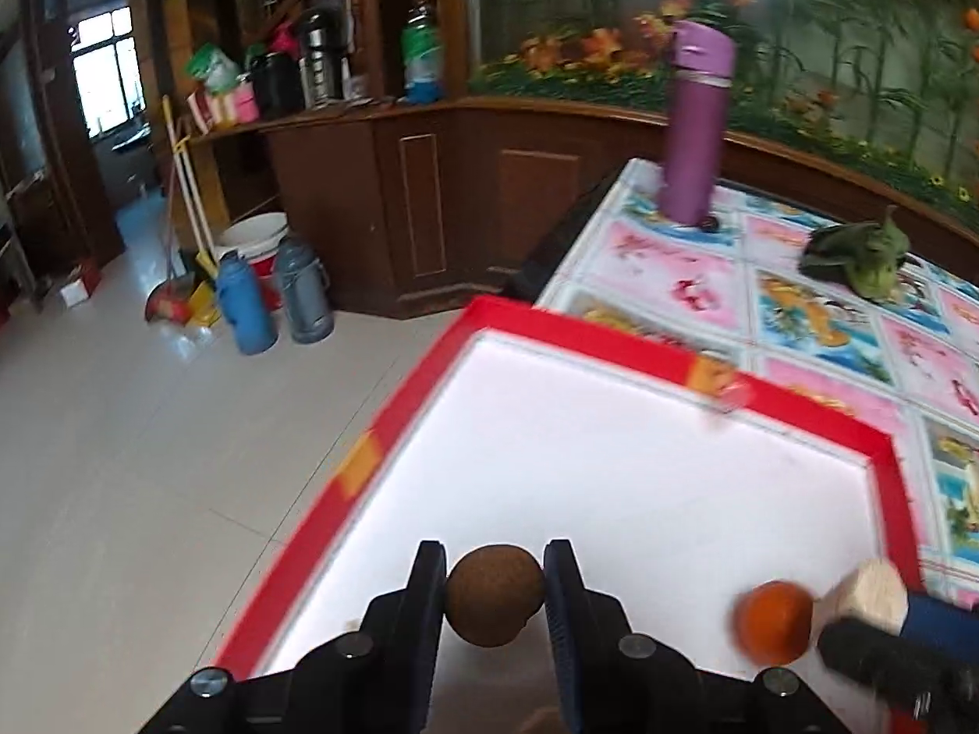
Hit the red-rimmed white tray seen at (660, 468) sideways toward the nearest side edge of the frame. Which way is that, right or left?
right
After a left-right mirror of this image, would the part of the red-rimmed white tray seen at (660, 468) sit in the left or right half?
left
